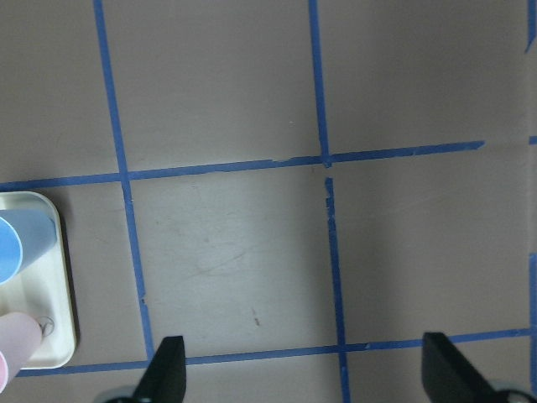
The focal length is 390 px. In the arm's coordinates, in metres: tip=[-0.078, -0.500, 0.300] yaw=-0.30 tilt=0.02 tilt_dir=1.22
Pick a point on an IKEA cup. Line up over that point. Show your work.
IKEA cup: pixel (27, 230)
Spot straight below the gripper: (283, 225)
Error right in the image ≈ -0.269 m
Error up in the image ≈ 0.009 m
Image right, in the arm's axes = (cos(yaw), sin(yaw)) = (cos(-0.30), sin(-0.30)) = (0.955, -0.296)
Image up, in the arm's axes = (-sin(yaw), cos(yaw)) = (0.296, 0.955)
Move = error right · image right + error up · image up = -0.269 · (0.955, -0.296) + 0.009 · (0.296, 0.955) = (-0.254, 0.088) m
Goal = tip + move = (-0.078, -0.500) + (-0.254, 0.088) = (-0.332, -0.412) m
Length of the move = √((-0.254)² + 0.088²) = 0.269 m
Lined up to begin with (within 0.02 m)? 0.269 ≥ 0.02, so no
